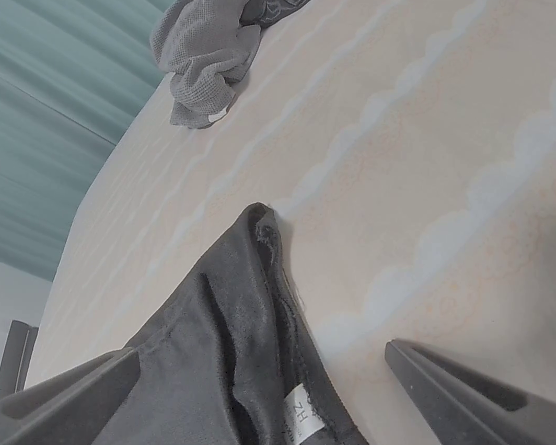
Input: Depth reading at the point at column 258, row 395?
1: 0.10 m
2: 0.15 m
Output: 1
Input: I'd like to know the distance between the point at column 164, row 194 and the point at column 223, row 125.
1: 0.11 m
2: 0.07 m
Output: 1
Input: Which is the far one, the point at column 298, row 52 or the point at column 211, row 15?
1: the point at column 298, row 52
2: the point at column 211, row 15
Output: 2
